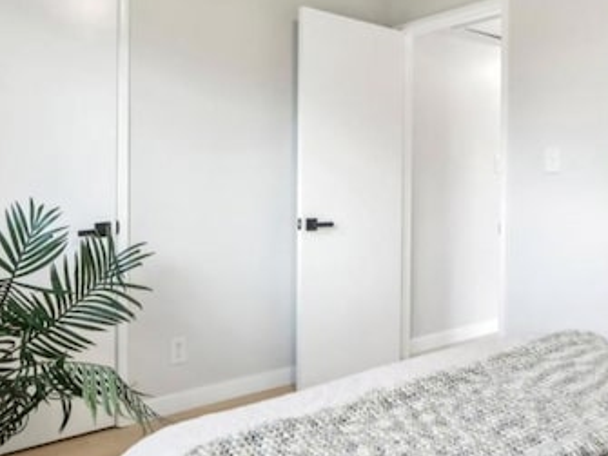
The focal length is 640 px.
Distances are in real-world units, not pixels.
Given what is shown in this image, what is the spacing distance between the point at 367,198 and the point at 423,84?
1.08 metres

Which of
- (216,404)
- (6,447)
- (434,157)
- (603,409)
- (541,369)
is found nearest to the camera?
(603,409)

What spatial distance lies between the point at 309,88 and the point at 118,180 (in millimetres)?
1047

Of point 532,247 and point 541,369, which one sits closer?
point 541,369

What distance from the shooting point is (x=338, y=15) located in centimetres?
340

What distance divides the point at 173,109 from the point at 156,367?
46.0 inches

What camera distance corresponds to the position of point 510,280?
3.15 metres

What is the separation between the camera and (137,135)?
2813 millimetres

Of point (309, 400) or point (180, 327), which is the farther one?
point (180, 327)

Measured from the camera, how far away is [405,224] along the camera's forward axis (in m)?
3.72

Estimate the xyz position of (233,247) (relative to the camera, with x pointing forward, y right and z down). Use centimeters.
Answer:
(318, -34, 9)

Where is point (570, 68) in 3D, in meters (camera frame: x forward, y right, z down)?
(2.83, 1.23, -0.73)

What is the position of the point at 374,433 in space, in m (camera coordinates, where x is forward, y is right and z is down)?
(1.40, 0.15, 0.43)

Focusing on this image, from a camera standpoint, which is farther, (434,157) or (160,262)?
(434,157)

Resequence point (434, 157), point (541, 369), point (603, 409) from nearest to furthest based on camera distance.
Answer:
point (603, 409)
point (541, 369)
point (434, 157)

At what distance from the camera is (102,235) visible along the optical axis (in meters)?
2.67

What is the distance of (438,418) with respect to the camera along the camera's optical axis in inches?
58.1

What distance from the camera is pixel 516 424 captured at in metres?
1.44

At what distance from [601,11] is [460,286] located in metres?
2.14

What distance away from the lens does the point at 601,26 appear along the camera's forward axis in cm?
272

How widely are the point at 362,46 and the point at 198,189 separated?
3.87 feet

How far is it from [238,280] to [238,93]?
36.4 inches

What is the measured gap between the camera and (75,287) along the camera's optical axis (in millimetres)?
2069
